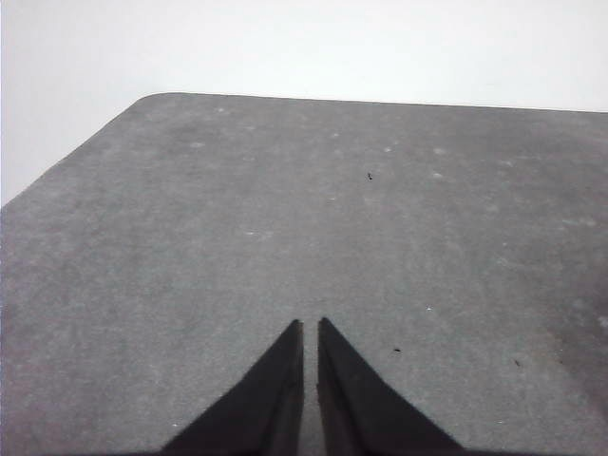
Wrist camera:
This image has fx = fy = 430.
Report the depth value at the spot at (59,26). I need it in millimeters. 640
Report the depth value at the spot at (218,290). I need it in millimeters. 308
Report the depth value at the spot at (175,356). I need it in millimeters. 258
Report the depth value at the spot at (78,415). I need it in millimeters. 224
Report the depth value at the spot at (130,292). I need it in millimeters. 303
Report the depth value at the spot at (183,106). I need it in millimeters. 651
